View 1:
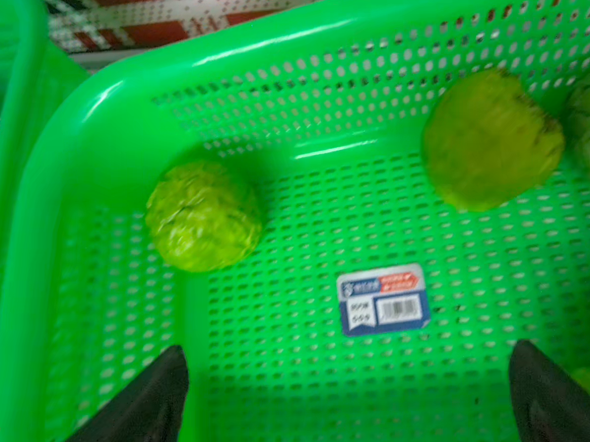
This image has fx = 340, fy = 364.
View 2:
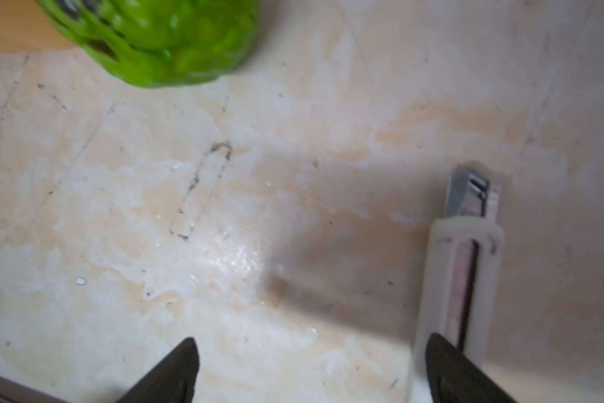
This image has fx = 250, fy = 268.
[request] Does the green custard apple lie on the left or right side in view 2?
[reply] left
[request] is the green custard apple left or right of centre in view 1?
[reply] right
